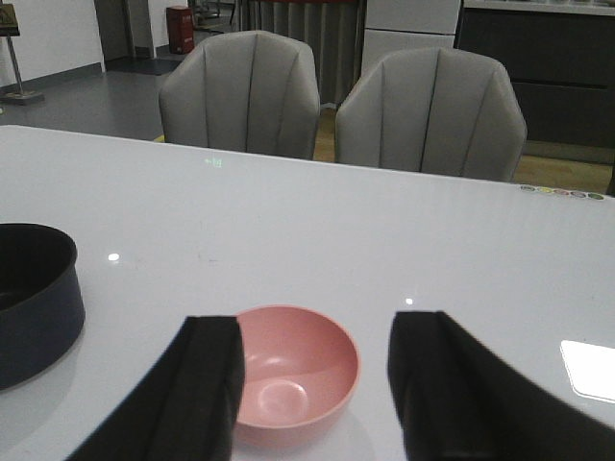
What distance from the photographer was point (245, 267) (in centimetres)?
59.9

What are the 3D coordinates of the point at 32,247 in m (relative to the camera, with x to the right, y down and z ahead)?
(-0.300, 0.031, 0.525)

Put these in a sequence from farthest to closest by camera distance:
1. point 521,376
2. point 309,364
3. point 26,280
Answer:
point 26,280, point 309,364, point 521,376

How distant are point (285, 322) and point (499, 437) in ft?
1.250

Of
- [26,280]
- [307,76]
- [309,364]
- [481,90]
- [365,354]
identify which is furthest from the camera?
[307,76]

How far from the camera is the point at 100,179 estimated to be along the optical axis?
2.719 ft

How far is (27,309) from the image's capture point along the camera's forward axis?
1.306 feet

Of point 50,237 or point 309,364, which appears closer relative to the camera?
point 309,364

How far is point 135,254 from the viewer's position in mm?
617

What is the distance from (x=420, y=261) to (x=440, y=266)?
26 mm

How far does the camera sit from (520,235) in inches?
27.18

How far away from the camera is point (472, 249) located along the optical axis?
0.656 m

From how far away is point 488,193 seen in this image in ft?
2.674

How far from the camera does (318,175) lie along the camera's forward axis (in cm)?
87.0

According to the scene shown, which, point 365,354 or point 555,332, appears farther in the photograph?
point 555,332

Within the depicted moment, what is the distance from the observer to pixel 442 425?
74 millimetres

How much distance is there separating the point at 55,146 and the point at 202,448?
40.65 inches

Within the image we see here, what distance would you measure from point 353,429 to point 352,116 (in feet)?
3.041

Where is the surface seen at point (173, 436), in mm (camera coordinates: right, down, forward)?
(-18, 30, 66)

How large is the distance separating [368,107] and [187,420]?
121.1 cm

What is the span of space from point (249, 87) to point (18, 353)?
1084 millimetres

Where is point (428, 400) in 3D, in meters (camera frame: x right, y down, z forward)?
(0.021, 0.030, 0.080)

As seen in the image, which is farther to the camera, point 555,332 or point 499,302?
point 499,302
